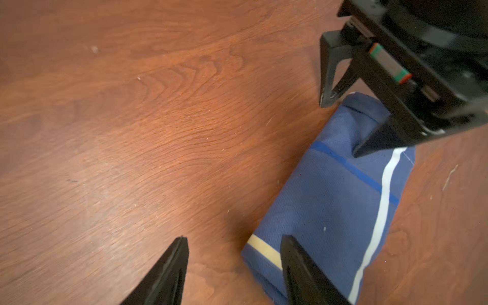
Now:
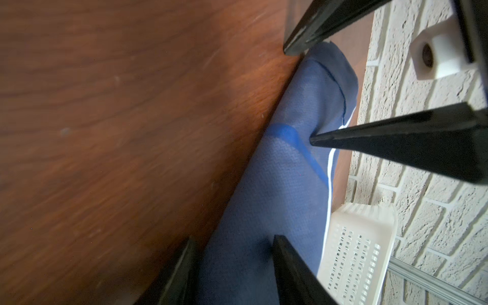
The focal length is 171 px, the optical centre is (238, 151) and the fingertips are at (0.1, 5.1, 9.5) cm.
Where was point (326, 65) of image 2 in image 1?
[351, 105]
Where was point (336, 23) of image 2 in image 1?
[346, 82]
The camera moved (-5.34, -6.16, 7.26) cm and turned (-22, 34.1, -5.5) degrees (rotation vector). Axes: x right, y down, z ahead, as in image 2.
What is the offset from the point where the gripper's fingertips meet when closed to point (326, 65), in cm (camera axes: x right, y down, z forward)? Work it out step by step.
Same point in image 1: (351, 105)
Lens distortion: small
With the camera's turn undone = (351, 105) rotated by (22, -34.1, 5.5) degrees = (250, 46)
Shift in x = 250 − 326 = -76 px
Pixels from centre = 250 − 238 = 12 px
Depth = (focal length × move right − pixels from centre × move ahead) ÷ shift = (171 × (-5.34) − 12 × 7.26) ÷ (-76) = (-913.14 − 87.12) ÷ (-76) = -1000.26 ÷ (-76) = 13.2 cm
Right of the camera ≈ 6.8 cm
Down from the camera ≈ -6.2 cm
Offset = (right, down, depth) − fingertips = (6.8, -6.2, 13.2) − (0.1, 5.1, 9.5) = (6.7, -11.3, 3.7) cm
If I closed now, would that point be between the fingertips? no
